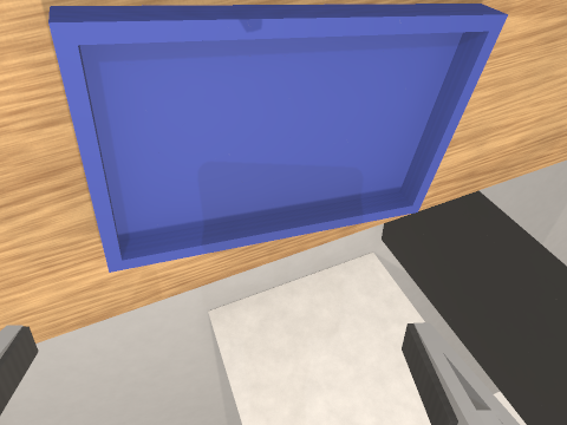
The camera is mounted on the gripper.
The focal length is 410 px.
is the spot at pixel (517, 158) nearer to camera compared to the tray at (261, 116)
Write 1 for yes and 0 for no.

0

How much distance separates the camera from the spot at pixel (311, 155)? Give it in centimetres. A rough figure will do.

22

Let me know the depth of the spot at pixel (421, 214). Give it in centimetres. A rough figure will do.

125

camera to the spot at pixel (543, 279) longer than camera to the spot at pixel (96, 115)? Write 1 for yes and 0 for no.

1

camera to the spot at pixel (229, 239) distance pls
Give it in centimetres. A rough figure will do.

21

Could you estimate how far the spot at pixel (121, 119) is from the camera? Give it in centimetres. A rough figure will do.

16

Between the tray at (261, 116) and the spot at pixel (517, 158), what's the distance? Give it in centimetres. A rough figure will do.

21

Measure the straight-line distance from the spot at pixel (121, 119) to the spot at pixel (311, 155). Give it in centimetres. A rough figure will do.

10

